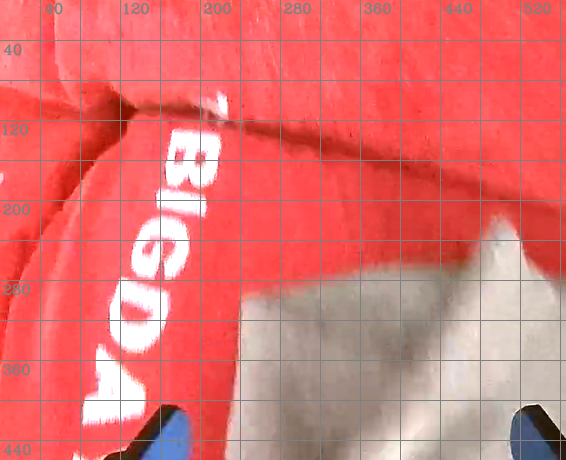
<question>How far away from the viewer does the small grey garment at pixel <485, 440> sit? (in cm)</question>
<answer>12.9 centimetres</answer>
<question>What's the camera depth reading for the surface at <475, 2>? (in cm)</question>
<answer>9.3 centimetres</answer>
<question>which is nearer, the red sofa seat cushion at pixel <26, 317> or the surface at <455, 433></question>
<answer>the surface at <455, 433></answer>
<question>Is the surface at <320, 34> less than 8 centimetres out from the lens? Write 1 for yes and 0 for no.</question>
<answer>0</answer>
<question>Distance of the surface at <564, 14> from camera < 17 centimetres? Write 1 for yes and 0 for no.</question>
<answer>1</answer>
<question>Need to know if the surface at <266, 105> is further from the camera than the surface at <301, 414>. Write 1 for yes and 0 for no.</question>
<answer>1</answer>
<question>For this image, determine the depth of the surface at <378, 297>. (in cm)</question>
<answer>16.1 centimetres</answer>
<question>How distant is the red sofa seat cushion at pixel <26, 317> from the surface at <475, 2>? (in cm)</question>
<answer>25.2 centimetres</answer>
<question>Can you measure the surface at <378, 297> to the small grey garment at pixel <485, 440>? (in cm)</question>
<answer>7.1 centimetres</answer>
